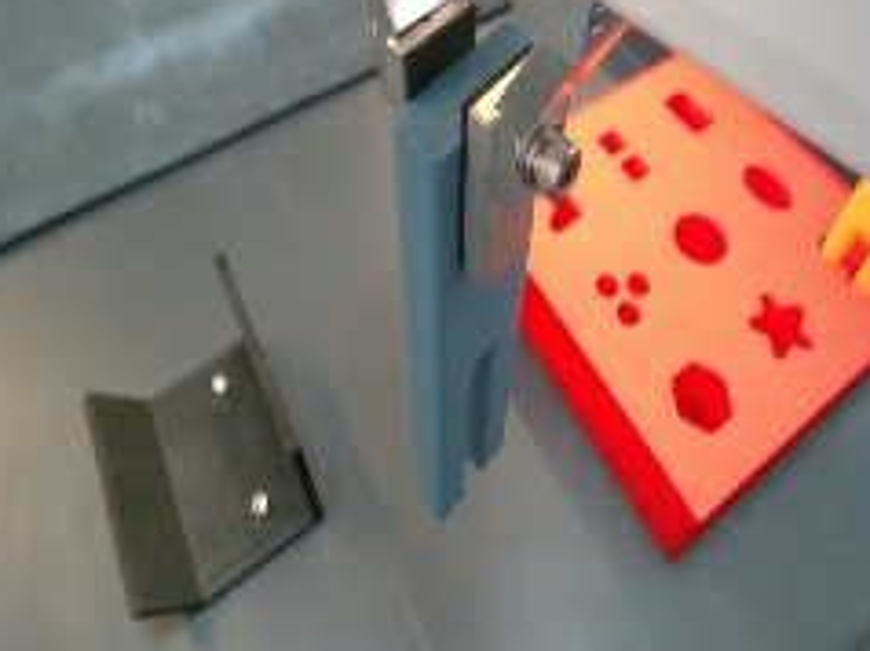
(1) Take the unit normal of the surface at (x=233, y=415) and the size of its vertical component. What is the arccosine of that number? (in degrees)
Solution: 1
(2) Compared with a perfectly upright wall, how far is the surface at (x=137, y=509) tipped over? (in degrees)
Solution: 39
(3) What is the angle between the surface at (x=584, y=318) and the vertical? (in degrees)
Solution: 90
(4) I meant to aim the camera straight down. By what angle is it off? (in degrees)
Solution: 36
